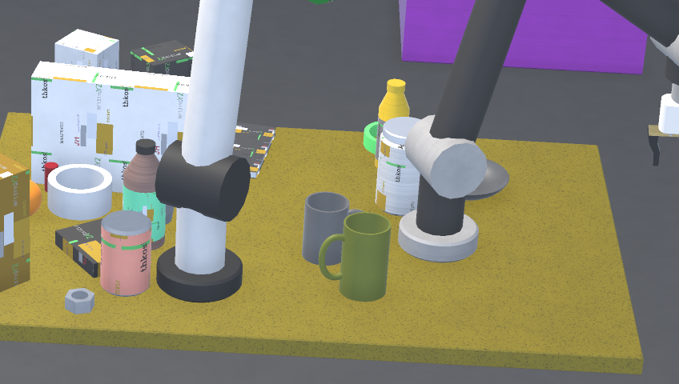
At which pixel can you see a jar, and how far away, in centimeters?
(396,170), 368.9 centimeters

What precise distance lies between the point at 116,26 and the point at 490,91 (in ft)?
9.129

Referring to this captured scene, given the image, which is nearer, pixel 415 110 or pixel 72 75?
pixel 72 75

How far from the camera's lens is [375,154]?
387.4cm

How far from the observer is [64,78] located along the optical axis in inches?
144.42

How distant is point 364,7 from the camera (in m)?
6.377

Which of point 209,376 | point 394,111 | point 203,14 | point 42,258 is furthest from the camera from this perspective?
point 209,376

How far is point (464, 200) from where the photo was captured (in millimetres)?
3606

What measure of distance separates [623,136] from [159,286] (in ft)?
8.181

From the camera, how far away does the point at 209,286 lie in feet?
11.275

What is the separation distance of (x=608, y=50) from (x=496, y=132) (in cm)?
50.1

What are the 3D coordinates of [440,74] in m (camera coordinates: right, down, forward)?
(0.261, -0.302, 6.015)

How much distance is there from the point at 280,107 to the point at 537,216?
6.859 feet

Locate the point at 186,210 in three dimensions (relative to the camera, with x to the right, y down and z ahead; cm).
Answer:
(-22.4, 2.6, 341.4)

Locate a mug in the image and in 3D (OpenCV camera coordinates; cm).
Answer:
(361, 256), at (3.3, 9.5, 344.8)

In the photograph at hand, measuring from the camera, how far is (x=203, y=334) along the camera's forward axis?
3.373 meters

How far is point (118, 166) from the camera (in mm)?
3722

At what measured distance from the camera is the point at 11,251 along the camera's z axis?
342.7 cm

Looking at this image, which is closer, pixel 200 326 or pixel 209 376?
pixel 200 326
